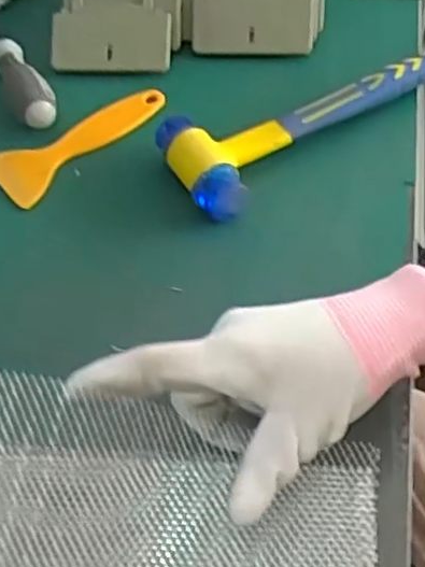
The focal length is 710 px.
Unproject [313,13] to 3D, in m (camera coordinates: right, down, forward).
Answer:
(0.072, -0.191, 0.520)

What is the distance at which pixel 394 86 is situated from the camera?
0.480 metres

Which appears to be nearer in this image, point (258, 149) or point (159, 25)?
point (258, 149)

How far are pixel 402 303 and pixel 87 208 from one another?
0.731 feet

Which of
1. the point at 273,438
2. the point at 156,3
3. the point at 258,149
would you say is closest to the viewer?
the point at 273,438

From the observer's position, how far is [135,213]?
442 mm

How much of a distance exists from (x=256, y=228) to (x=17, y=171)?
0.160 metres

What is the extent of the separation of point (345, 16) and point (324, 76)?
0.181 feet

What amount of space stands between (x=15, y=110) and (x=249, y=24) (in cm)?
17.4

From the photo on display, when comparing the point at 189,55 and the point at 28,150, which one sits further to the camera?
the point at 189,55

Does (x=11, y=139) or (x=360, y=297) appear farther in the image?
(x=11, y=139)

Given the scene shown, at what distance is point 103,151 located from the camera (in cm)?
47.5

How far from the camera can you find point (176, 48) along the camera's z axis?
53.2cm

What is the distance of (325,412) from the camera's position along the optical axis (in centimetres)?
29.4

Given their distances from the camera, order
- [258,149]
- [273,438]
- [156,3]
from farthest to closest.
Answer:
[156,3] → [258,149] → [273,438]

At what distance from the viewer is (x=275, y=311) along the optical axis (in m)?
0.318

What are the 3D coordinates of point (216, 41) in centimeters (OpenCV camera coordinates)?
(0.3, -17.3, 52.4)

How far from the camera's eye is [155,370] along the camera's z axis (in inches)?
11.66

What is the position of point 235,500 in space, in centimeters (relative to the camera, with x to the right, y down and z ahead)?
(1.0, 9.1, 29.4)

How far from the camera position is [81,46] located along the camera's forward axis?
51.5 centimetres

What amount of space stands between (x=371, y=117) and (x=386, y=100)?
0.016 meters

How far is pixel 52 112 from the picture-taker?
1.566 feet

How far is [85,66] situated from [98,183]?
0.371ft
